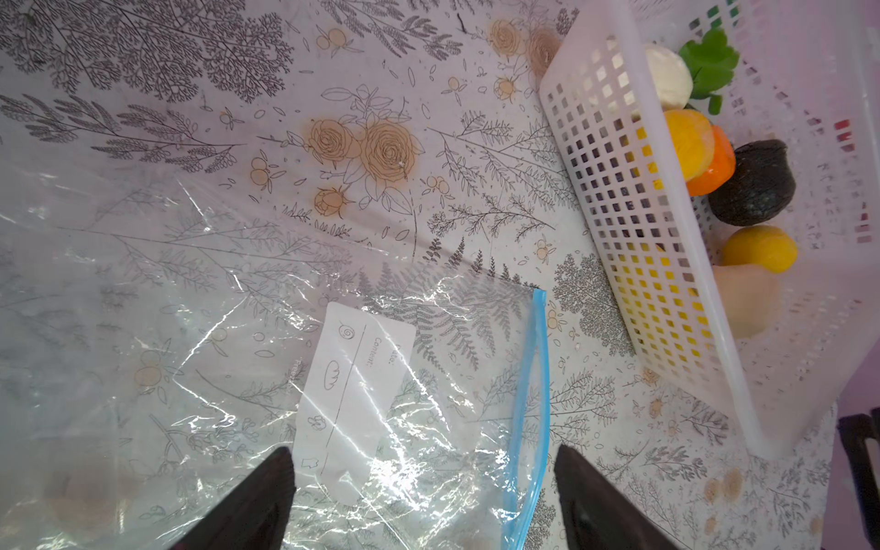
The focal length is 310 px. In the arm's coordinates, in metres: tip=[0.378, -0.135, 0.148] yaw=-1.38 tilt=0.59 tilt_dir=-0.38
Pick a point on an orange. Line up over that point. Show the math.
Orange: at (713, 180)
Where the gripper would land: (360, 368)
Offset right in the picture ~ 0.317 m
Offset up in the picture ~ 0.147 m
Picture right, in the arm's axes = (cos(yaw), sin(yaw)) = (cos(-1.38), sin(-1.38)) = (0.190, -0.982)
Picture up, in the arm's axes = (-sin(yaw), cos(yaw)) = (0.982, 0.190)
Move = offset right * picture right + offset up * picture up = 0.317 * (0.190, -0.982) + 0.147 * (0.982, 0.190) = (0.205, -0.283) m
New position = tip + move = (0.378, -0.135) + (0.205, -0.283) = (0.583, -0.418) m
Length of the move = sqrt(0.205**2 + (-0.283)**2) = 0.349 m
Already lined up (within 0.02 m)? 0.349 >= 0.02, so no
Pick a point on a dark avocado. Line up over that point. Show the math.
Dark avocado: at (756, 193)
Where the gripper would land: (360, 368)
Offset right in the picture ~ 0.367 m
Offset up in the picture ~ 0.138 m
Picture right, in the arm's axes = (cos(yaw), sin(yaw)) = (cos(-1.38), sin(-1.38)) = (0.190, -0.982)
Picture up, in the arm's axes = (-sin(yaw), cos(yaw)) = (0.982, 0.190)
Move = offset right * picture right + offset up * picture up = 0.367 * (0.190, -0.982) + 0.138 * (0.982, 0.190) = (0.205, -0.334) m
New position = tip + move = (0.378, -0.135) + (0.205, -0.334) = (0.583, -0.469) m
Length of the move = sqrt(0.205**2 + (-0.334)**2) = 0.392 m
Already lined up (within 0.02 m)? 0.392 >= 0.02, so no
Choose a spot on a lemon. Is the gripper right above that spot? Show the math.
Lemon: at (692, 134)
Where the gripper would land: (360, 368)
Offset right in the picture ~ 0.247 m
Offset up in the picture ~ 0.165 m
Picture right, in the arm's axes = (cos(yaw), sin(yaw)) = (cos(-1.38), sin(-1.38)) = (0.190, -0.982)
Picture up, in the arm's axes = (-sin(yaw), cos(yaw)) = (0.982, 0.190)
Move = offset right * picture right + offset up * picture up = 0.247 * (0.190, -0.982) + 0.165 * (0.982, 0.190) = (0.209, -0.211) m
New position = tip + move = (0.378, -0.135) + (0.209, -0.211) = (0.587, -0.346) m
Length of the move = sqrt(0.209**2 + (-0.211)**2) = 0.297 m
Lined up (within 0.02 m)? 0.297 >= 0.02, so no
